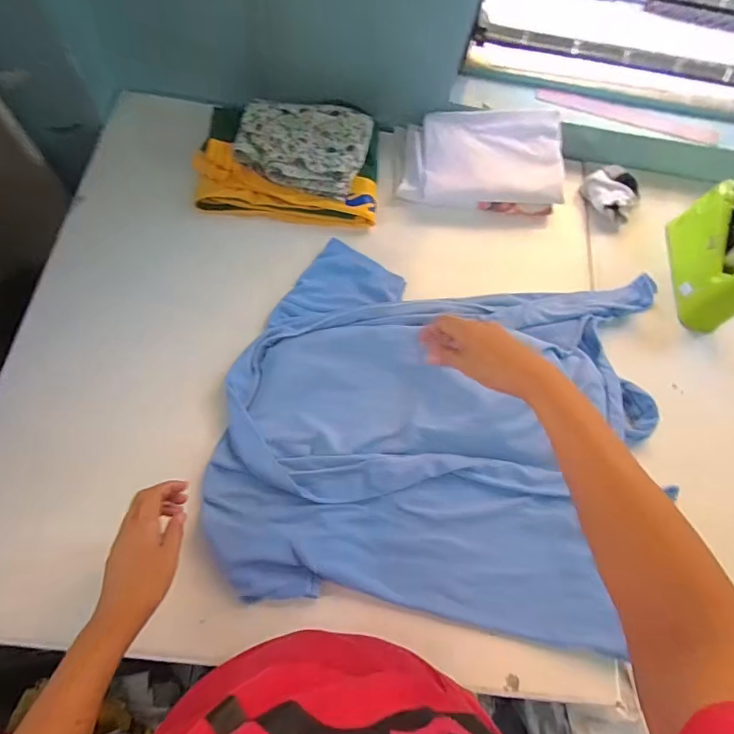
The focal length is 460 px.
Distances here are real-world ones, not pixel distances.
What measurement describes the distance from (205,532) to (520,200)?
65.3 centimetres

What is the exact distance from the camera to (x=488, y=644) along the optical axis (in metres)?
0.531

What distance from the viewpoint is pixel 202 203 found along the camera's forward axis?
2.238 ft

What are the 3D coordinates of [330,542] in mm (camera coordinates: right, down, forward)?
(-43, 210, 544)

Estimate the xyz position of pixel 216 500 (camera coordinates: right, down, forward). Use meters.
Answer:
(-0.178, 0.158, 0.541)

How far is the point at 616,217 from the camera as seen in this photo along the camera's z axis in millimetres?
740

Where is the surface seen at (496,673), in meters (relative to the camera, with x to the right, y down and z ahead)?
(0.147, 0.346, 0.515)

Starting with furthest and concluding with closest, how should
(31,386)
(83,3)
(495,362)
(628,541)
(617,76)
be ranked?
(617,76)
(83,3)
(31,386)
(495,362)
(628,541)

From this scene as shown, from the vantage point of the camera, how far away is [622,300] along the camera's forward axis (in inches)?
26.67

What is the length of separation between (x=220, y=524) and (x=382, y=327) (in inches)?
12.50

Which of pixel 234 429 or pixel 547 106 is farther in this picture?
pixel 547 106

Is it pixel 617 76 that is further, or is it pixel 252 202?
pixel 617 76

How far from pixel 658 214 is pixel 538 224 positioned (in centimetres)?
28.9

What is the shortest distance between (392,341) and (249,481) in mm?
255

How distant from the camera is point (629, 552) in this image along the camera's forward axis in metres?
0.304

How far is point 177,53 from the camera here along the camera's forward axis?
29.09 inches

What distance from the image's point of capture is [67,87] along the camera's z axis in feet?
2.220

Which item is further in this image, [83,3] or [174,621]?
[83,3]

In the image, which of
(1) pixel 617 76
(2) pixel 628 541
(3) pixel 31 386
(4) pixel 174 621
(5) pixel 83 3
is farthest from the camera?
(1) pixel 617 76

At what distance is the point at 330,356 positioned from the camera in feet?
1.985

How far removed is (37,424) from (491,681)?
0.628 meters

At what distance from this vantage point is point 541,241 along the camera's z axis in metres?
0.741

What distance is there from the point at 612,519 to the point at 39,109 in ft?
2.970
